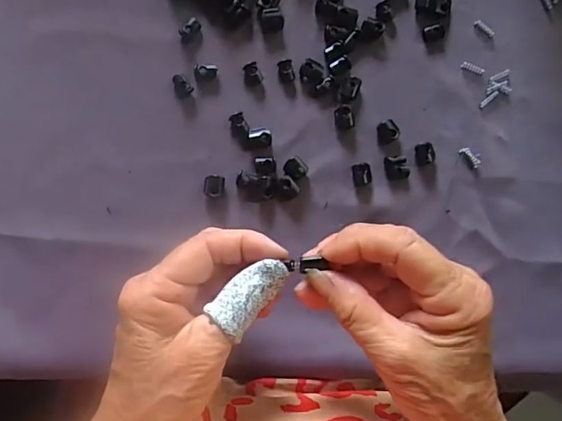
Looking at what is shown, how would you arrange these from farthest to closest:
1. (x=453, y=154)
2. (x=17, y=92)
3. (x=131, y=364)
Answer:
(x=453, y=154) > (x=17, y=92) > (x=131, y=364)

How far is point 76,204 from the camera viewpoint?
0.980 feet

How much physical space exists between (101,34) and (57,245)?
135mm

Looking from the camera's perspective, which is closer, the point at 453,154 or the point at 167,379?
the point at 167,379

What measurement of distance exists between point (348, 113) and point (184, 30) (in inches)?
4.65

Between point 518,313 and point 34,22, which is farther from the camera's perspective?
point 518,313

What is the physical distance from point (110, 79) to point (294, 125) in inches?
4.72

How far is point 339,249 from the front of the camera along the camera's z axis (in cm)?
23.1

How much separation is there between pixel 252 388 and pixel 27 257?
0.533ft

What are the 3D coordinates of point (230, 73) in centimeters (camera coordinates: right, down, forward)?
(-3.3, -8.9, 31.0)

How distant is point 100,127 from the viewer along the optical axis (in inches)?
11.85

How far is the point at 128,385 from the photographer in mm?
221

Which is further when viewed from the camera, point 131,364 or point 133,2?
point 133,2

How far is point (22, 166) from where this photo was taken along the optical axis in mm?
292

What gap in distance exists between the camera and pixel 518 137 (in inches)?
13.11

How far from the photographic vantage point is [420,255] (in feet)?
0.71

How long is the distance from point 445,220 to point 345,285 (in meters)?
0.13

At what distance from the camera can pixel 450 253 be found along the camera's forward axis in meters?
0.33

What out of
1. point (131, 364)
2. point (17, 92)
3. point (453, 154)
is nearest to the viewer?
point (131, 364)

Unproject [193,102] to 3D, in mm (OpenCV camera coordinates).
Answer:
(-56, -70, 307)

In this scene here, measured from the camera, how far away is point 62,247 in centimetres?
29.9

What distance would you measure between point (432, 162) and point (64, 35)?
0.25 metres

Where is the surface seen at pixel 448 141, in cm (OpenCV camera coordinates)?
(11.6, -4.8, 32.7)
